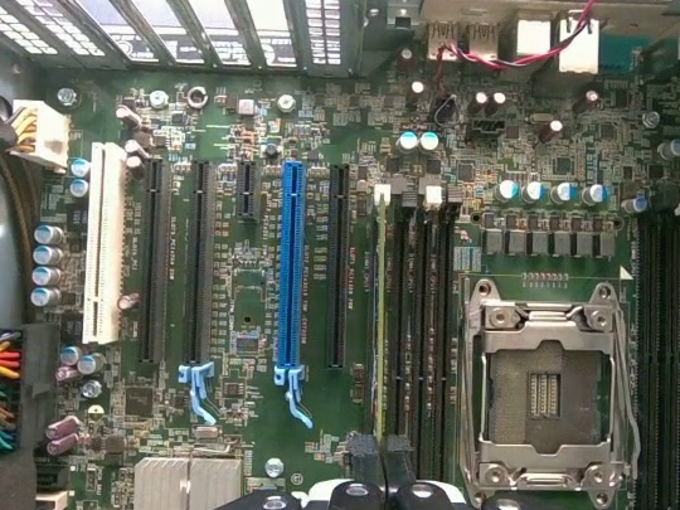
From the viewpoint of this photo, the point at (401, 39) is twenty-three centimetres away.
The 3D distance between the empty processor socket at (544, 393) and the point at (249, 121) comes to eighteen centimetres.
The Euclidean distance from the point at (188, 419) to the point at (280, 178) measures twelve centimetres.
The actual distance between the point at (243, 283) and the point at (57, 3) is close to thirteen centimetres.
